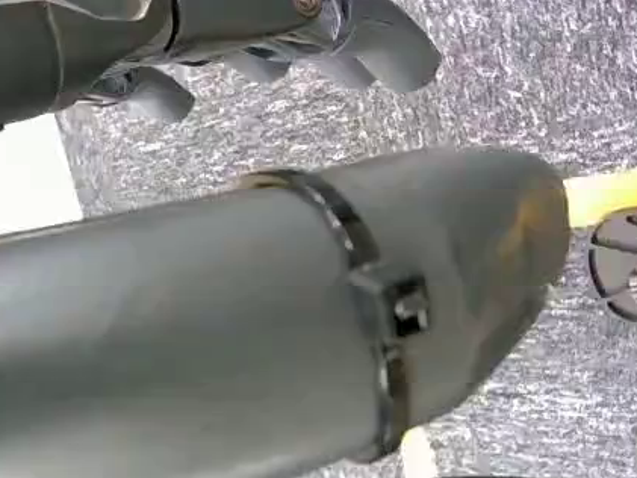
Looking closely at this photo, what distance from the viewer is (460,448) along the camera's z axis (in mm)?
703

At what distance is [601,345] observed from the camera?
23.40 inches

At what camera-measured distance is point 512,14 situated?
0.573 metres

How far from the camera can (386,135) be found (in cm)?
66.3

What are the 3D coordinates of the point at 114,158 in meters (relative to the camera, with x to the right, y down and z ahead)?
(-0.293, -0.116, 0.921)

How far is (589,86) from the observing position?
1.808ft

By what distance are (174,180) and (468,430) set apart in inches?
18.56

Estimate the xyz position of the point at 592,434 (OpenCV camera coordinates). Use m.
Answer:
(0.246, 0.178, 0.616)

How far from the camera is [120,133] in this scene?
90.2cm

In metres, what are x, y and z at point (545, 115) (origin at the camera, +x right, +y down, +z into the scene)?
(0.190, -0.104, 0.574)

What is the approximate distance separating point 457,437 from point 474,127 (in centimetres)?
32.2

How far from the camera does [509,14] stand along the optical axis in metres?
0.575

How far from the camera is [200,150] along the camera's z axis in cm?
82.0

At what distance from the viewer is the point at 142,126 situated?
873 mm
